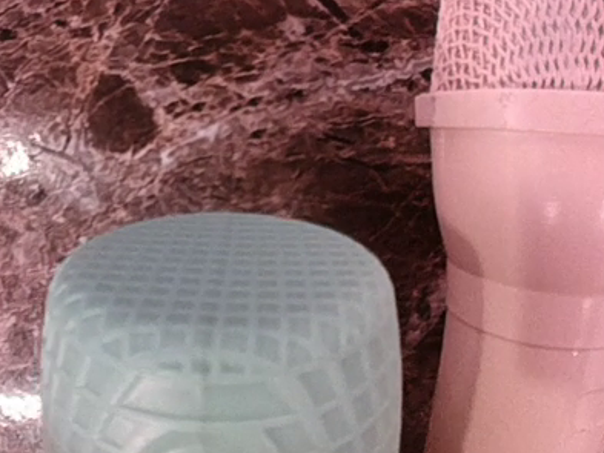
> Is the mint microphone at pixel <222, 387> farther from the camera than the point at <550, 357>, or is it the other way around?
the point at <550, 357>
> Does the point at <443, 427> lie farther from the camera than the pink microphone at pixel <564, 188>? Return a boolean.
true
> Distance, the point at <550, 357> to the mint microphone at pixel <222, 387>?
4.9 cm
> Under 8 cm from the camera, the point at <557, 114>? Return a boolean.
true
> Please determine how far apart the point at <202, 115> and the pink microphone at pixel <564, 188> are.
7.0 cm
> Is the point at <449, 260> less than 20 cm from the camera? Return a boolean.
true
